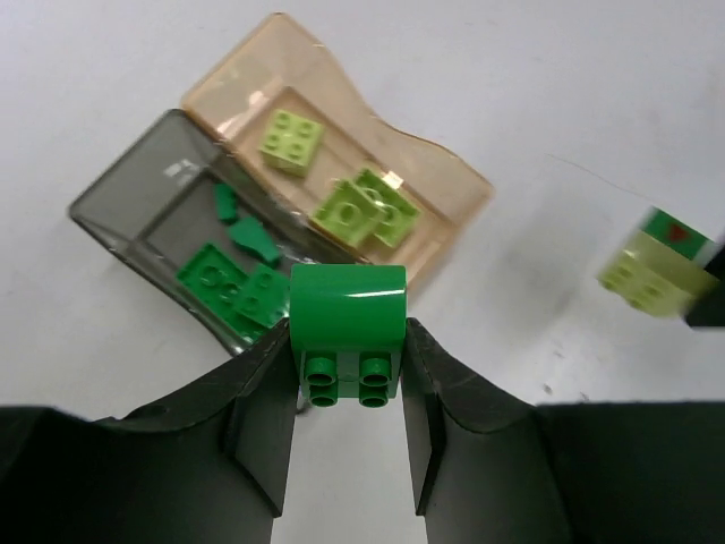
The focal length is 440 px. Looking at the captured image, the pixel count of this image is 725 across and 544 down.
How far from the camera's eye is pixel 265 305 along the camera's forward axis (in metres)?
0.26

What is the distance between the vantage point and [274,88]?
300mm

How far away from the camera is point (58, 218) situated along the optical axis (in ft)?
0.93

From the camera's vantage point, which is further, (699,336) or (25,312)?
(699,336)

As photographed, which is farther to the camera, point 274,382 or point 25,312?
point 25,312

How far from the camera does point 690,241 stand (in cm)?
22.5

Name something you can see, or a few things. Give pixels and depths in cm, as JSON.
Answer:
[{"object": "grey bin", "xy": [119, 204], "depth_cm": 24.8}, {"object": "green brick", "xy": [347, 328], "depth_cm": 12.4}]

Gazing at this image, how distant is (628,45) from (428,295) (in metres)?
0.25

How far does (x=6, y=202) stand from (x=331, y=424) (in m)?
0.25

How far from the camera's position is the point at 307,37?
24.7cm

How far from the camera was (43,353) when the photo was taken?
27.1 cm

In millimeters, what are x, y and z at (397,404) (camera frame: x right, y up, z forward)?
(20, -80, 284)

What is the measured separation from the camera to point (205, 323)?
0.790ft

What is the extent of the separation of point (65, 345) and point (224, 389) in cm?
24.6

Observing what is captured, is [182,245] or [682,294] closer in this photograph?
[682,294]

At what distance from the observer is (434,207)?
303 millimetres

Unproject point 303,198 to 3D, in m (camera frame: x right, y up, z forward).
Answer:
(-0.042, 0.053, 0.297)

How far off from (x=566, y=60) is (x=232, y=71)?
24.6cm
